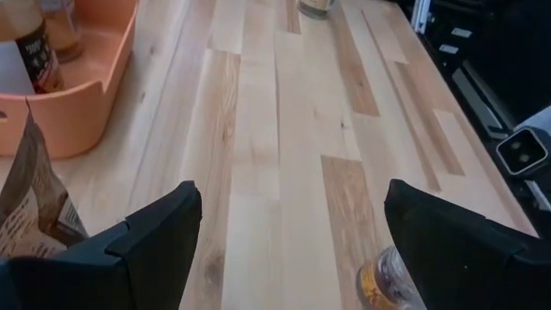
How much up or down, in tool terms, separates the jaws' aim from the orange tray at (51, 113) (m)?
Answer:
up by 0.009
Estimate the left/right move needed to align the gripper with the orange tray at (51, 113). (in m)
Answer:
left by 0.144
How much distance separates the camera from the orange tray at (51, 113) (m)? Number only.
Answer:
0.189
